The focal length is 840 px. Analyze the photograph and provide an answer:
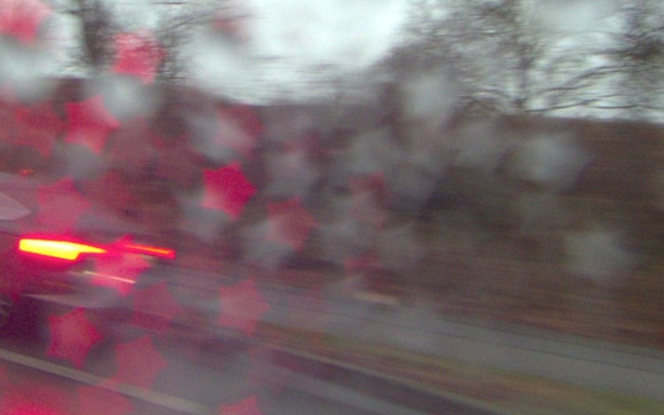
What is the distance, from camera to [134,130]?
19035 millimetres

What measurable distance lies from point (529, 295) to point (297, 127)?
5264 millimetres

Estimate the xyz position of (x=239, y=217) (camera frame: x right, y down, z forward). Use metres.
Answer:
(-1.60, 0.16, 14.30)

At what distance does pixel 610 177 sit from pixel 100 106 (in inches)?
397

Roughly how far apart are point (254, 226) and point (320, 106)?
3637mm

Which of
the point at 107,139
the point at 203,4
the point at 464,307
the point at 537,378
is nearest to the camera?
the point at 537,378

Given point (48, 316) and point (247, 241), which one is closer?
point (48, 316)

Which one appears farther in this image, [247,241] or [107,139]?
[107,139]

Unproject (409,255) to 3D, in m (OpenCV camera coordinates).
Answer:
(1.07, 0.65, 12.24)

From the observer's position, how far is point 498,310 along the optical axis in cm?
1133

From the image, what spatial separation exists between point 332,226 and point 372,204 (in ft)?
2.91

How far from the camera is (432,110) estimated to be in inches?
583

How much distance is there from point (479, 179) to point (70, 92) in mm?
12162

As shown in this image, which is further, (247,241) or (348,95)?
(348,95)

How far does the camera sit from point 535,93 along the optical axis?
35.0 meters

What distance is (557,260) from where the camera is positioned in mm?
12338

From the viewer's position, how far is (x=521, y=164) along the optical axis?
45.6 feet

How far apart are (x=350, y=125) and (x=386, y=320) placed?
16.9ft

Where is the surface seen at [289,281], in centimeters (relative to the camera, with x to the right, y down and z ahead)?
(-64, 102, 1208)

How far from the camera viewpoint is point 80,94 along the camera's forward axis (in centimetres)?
2075

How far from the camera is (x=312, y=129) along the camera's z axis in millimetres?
15692

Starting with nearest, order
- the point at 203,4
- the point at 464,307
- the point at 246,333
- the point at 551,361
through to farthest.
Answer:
the point at 246,333 → the point at 551,361 → the point at 464,307 → the point at 203,4

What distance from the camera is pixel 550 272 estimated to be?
11.7 metres
